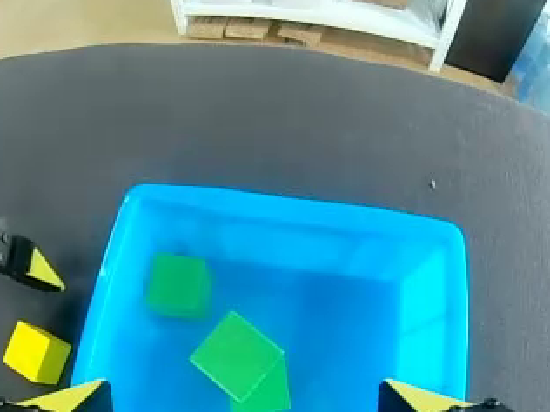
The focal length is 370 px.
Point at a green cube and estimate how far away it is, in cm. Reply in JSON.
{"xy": [180, 291], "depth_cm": 20.6}
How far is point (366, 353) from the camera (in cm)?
20.4
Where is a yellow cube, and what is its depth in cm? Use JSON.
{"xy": [35, 352], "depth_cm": 18.9}
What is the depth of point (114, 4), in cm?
159.6
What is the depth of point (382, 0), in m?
1.16
